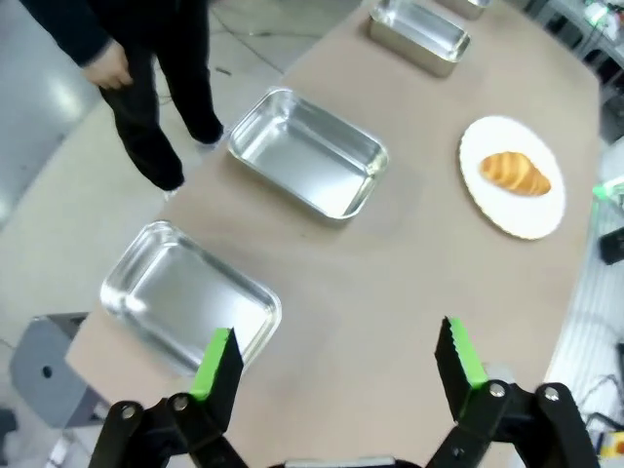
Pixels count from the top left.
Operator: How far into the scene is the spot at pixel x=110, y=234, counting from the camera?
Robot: The camera is 1.3 meters from the spot at pixel x=110, y=234.
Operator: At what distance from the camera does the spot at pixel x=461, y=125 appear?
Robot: Depth: 0.5 meters.
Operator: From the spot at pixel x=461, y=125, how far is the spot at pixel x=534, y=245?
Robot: Approximately 0.2 meters.
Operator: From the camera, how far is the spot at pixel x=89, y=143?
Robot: I'd say 1.4 meters.
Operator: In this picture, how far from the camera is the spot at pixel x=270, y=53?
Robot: 1.6 meters.
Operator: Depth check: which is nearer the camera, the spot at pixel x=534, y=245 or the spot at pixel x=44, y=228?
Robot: The spot at pixel x=534, y=245, it seems.
